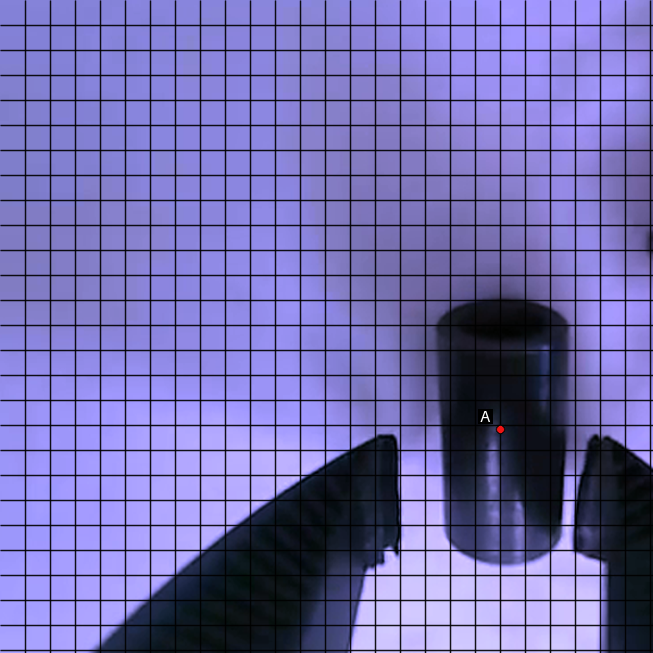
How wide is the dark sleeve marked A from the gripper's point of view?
19 millimetres
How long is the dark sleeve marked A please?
42 millimetres
